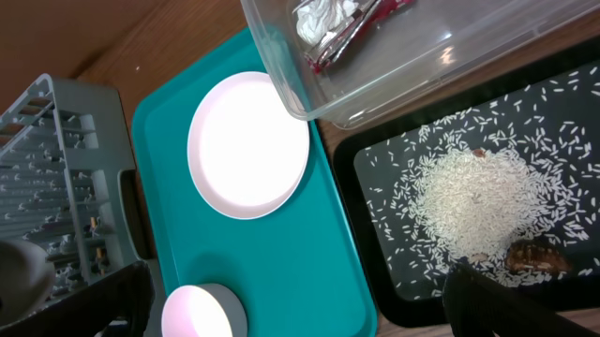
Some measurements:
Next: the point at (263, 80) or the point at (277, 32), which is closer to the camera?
The point at (277, 32)
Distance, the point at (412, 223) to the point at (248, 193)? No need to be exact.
0.20 meters
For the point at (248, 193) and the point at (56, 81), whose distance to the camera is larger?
The point at (56, 81)
